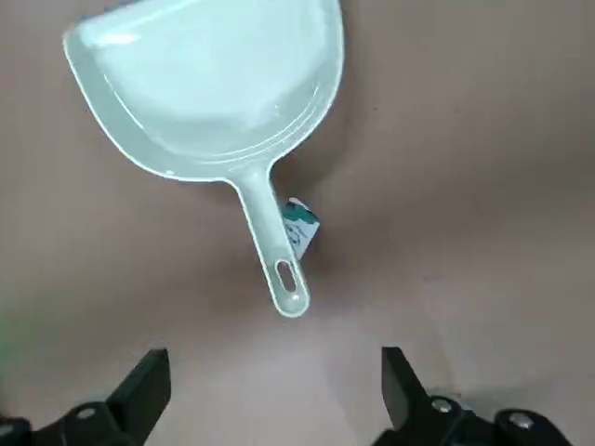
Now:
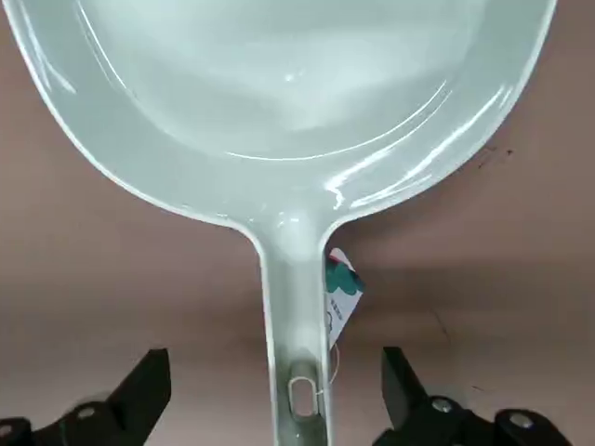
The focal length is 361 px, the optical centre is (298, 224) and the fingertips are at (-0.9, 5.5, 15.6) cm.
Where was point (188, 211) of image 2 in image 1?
[191, 178]
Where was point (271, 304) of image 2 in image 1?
[250, 218]
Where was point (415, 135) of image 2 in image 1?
[310, 117]
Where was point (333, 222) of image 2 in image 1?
[273, 159]
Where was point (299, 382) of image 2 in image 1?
[280, 264]
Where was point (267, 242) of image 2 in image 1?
[239, 182]
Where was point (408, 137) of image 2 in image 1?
[307, 120]
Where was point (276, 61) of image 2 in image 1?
[226, 96]
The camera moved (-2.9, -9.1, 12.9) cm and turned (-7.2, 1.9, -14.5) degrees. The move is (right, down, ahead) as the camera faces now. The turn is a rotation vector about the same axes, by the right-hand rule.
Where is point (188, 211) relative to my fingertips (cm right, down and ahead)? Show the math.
In image 1: (191, 178)
Lens distortion: small
Without the rotation = (191, 178) rotated by (7.2, -1.9, 14.5) degrees = (196, 102)
Shift in y = 102 - 211 = -109 px
Pixels from centre = 102 - 224 = -122 px
Depth = (focal length * move down - pixels from centre * move ahead) / shift = (361 * (-9.1) - (-122) * 12.9) / (-109) = (-3285.1 - (-1573.8)) / (-109) = -1711.3 / (-109) = 15.7 cm
Right of the camera = (x - centre x) * depth / focal length = (188 - 298) * 15.7 / 361 = -4.8 cm
Down from the camera = (y - centre y) * depth / focal length = (211 - 224) * 15.7 / 361 = -0.6 cm
Offset = (right, down, depth) - fingertips = (-4.8, -0.6, 15.7) - (-0.9, 5.5, 15.6) = (-3.9, -6.1, 0.1) cm
Between the fingers? no
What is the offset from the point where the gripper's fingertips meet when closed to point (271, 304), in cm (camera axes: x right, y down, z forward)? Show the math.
In image 1: (250, 218)
Lens distortion: small
Without the rotation = (250, 218) rotated by (7.2, -1.9, 14.5) degrees = (246, 159)
Shift in y = 159 - 304 = -145 px
Pixels from centre = 159 - 224 = -65 px
Depth = (focal length * move down - pixels from centre * move ahead) / shift = (361 * (-9.1) - (-65) * 12.9) / (-145) = (-3285.1 - (-838.5)) / (-145) = -2446.6 / (-145) = 16.9 cm
Right of the camera = (x - centre x) * depth / focal length = (271 - 298) * 16.9 / 361 = -1.3 cm
Down from the camera = (y - centre y) * depth / focal length = (304 - 224) * 16.9 / 361 = 3.7 cm
Offset = (right, down, depth) - fingertips = (-1.3, 3.7, 16.9) - (-0.9, 5.5, 15.6) = (-0.4, -1.8, 1.3) cm
Between the fingers? no
